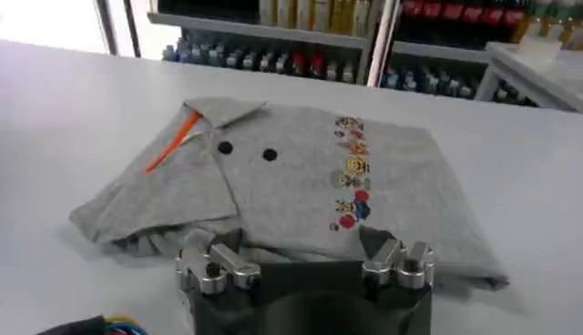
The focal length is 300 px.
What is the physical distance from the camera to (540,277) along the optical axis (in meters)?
0.223

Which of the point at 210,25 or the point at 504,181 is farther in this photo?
the point at 210,25

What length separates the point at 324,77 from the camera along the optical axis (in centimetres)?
128.3

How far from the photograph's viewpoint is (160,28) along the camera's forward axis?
1907mm

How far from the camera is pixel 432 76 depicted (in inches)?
49.16

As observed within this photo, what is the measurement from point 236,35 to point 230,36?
2.7 cm

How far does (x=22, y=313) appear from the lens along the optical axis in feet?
0.562

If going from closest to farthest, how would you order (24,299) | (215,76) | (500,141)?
(24,299)
(500,141)
(215,76)

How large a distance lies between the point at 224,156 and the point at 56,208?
13.5 cm

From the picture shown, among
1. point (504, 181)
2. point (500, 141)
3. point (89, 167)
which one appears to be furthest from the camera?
point (500, 141)

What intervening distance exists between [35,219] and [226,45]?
4.418 ft

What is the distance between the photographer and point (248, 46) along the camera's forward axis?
144.2 cm

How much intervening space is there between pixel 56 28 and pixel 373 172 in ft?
8.562

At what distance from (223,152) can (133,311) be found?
14.2 cm

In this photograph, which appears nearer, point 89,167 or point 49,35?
point 89,167

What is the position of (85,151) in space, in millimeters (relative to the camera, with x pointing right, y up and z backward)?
(-208, 21, -296)

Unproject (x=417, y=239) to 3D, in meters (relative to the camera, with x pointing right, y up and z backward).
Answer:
(0.093, -0.051, -0.229)

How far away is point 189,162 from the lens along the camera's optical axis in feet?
0.819

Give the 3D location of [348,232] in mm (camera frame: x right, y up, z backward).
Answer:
(41, -46, -232)

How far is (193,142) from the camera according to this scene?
0.278 meters

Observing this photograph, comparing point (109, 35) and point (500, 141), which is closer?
point (500, 141)

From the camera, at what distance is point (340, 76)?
1.298 m

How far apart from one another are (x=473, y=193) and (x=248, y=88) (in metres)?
0.337
